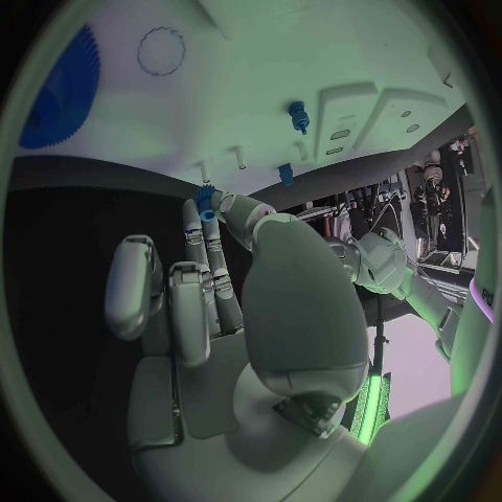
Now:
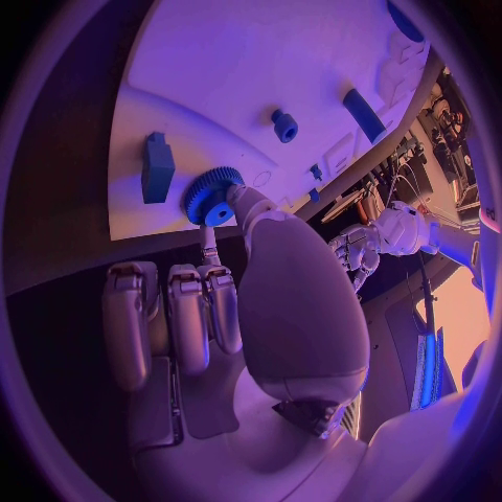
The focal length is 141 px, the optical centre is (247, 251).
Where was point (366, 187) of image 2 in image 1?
[339, 207]
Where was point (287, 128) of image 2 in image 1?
moved
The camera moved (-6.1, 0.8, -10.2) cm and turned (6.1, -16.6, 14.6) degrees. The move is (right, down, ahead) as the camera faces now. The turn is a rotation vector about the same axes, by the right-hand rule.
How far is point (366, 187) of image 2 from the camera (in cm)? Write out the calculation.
Same point in image 1: (339, 207)
Lens distortion: too large to triangulate
Estimated depth: about 108.6 cm
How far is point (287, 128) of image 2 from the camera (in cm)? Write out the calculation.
Same point in image 1: it moved, so can't triangulate
Estimated depth: about 6.5 cm
